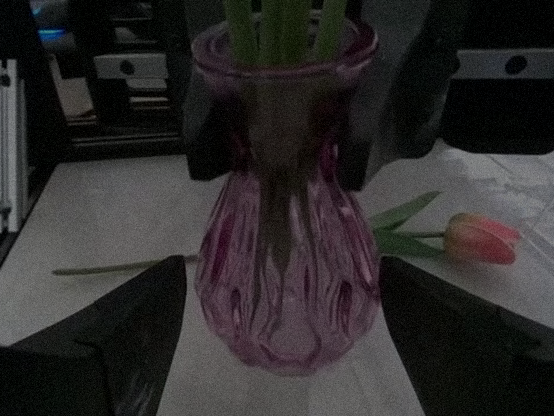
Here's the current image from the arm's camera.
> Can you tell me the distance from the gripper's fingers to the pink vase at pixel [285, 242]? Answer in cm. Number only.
2.3
